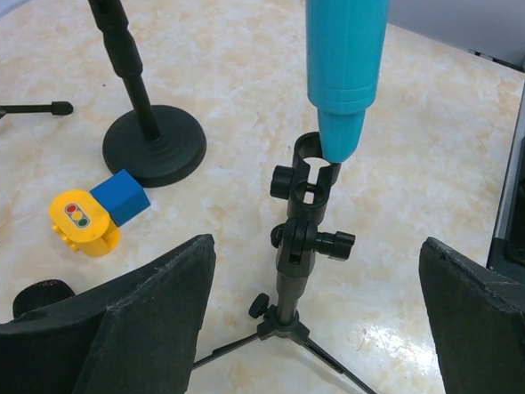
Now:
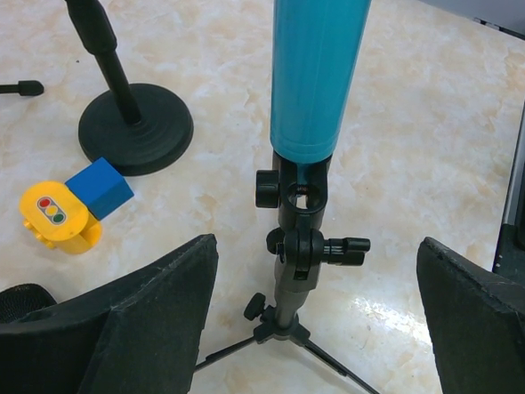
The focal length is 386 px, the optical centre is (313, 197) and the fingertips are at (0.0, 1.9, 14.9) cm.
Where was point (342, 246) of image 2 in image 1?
[332, 239]
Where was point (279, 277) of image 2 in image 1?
[280, 264]
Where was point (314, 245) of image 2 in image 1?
[308, 233]
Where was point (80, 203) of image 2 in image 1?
[103, 209]
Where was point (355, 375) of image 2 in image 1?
[351, 373]
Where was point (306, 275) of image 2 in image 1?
[299, 259]
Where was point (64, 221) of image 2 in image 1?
[88, 225]
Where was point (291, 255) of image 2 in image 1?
[287, 239]
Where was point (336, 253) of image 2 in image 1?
[327, 243]
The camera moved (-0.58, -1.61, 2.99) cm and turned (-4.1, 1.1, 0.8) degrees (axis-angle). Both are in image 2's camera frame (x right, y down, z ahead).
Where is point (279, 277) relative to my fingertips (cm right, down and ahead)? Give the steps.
Same point in image 1: (280, 264)
Lens distortion: small
With the camera's turn undone = (280, 264) rotated by (4.1, -1.1, -0.8) degrees = (274, 236)
Shift in y = 236 − 277 = -41 px
Pixels from centre = 236 − 197 = 39 px
Depth = (focal length × move down − pixels from centre × move ahead) / shift = (386 × (-1.61) − 39 × 2.99) / (-41) = (-621.46 − 116.61) / (-41) = -738.07 / (-41) = 18.0 cm
Right of the camera = (x − centre x) × depth / focal length = (279 − 313) × 18.0 / 386 = -1.6 cm
Down from the camera = (y − centre y) × depth / focal length = (277 − 197) × 18.0 / 386 = 3.7 cm
From the fingertips = (right, down, depth) − fingertips = (-1.6, 3.7, 18.0) − (0.0, 1.9, 14.9) = (-1.6, 1.8, 3.1) cm
Would closing now pinch that exact spot? no
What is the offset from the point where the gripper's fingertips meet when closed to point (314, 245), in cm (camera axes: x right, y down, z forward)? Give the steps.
Same point in image 1: (308, 233)
Lens distortion: small
With the camera's turn undone = (308, 233) rotated by (4.1, -1.1, -0.8) degrees = (301, 205)
Shift in y = 205 − 245 = -40 px
Pixels from centre = 205 − 197 = 8 px
Depth = (focal length × move down − pixels from centre × move ahead) / shift = (386 × (-1.61) − 8 × 2.99) / (-40) = (-621.46 − 23.92) / (-40) = -645.38 / (-40) = 16.1 cm
Right of the camera = (x − centre x) × depth / focal length = (314 − 313) × 16.1 / 386 = 0.0 cm
Down from the camera = (y − centre y) × depth / focal length = (245 − 197) × 16.1 / 386 = 2.0 cm
From the fingertips = (right, down, depth) − fingertips = (0.0, 2.0, 16.1) − (0.0, 1.9, 14.9) = (0.0, 0.1, 1.2) cm
Would closing now pinch that exact spot? maybe
